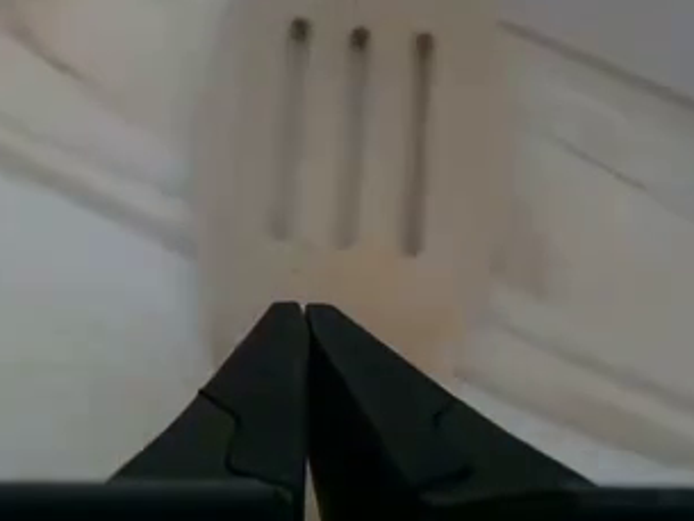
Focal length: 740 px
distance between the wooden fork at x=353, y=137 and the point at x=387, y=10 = 29 mm
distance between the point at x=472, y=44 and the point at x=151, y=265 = 79 mm
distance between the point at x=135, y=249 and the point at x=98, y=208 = 11 mm
